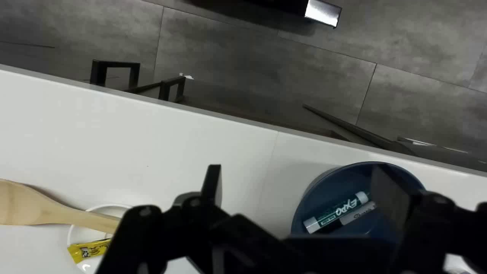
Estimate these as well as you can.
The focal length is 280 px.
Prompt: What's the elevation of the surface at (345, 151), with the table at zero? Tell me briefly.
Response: Measured up from the table, the surface at (345, 151) is at 0.0cm.

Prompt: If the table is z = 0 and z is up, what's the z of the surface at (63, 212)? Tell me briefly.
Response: Measured up from the table, the surface at (63, 212) is at 1.7cm.

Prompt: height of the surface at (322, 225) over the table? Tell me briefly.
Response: The surface at (322, 225) is 2.4cm above the table.

